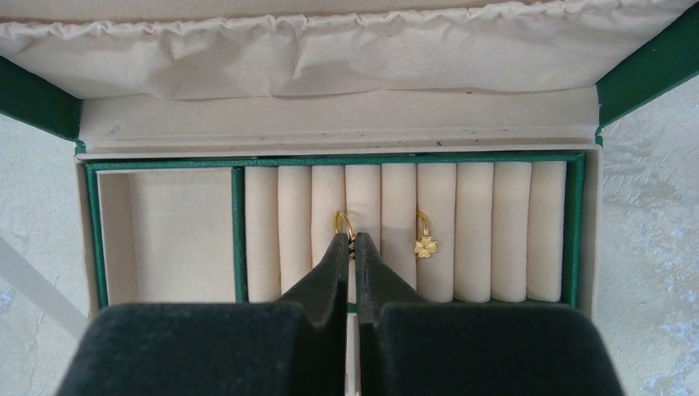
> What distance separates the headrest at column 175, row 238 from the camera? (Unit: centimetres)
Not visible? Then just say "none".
none
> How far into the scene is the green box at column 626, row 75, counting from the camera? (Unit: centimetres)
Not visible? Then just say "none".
about 13 centimetres
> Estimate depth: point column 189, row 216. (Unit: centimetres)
about 17 centimetres
